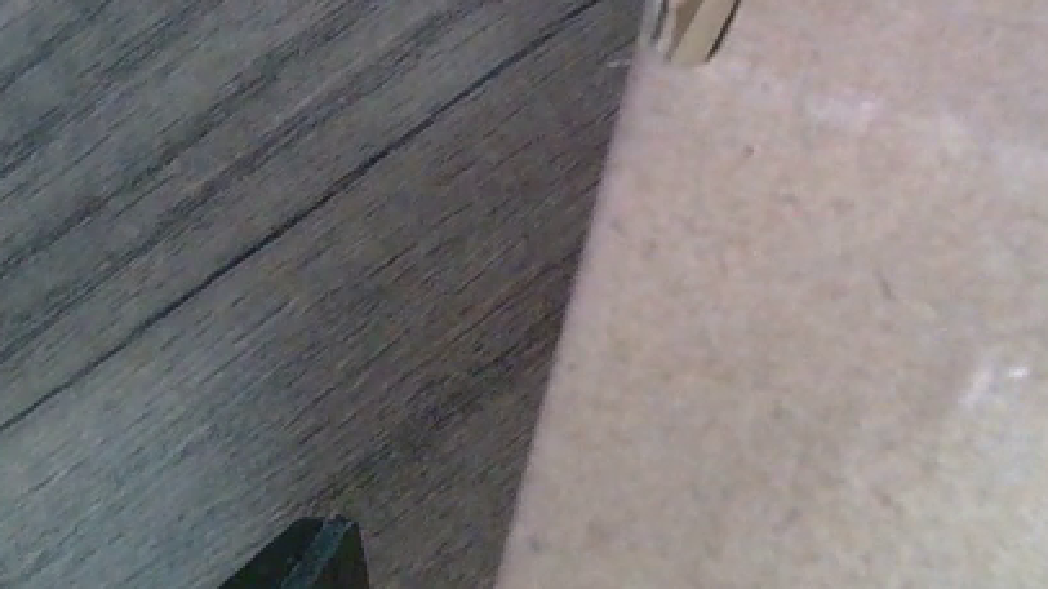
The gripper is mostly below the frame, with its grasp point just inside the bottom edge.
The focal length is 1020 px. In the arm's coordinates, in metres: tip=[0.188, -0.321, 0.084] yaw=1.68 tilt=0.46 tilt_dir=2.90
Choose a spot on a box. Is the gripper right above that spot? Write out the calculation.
Box: at (987, 195)
Spot straight below the gripper: (582, 573)
Offset right in the picture ≈ 0.013 m
Offset up in the picture ≈ 0.035 m
Picture right, in the arm's axes = (cos(yaw), sin(yaw)) = (cos(1.68), sin(1.68)) = (-0.109, 0.994)
Picture up, in the arm's axes = (-sin(yaw), cos(yaw)) = (-0.994, -0.109)
Move = offset right × picture right + offset up × picture up = 0.013 × (-0.109, 0.994) + 0.035 × (-0.994, -0.109) = (-0.036, 0.009) m
Goal = tip + move = (0.188, -0.321) + (-0.036, 0.009) = (0.152, -0.312) m
Length of the move = √((-0.036)² + 0.009²) = 0.037 m
Lined up (within 0.02 m)? 0.037 ≥ 0.02, so no
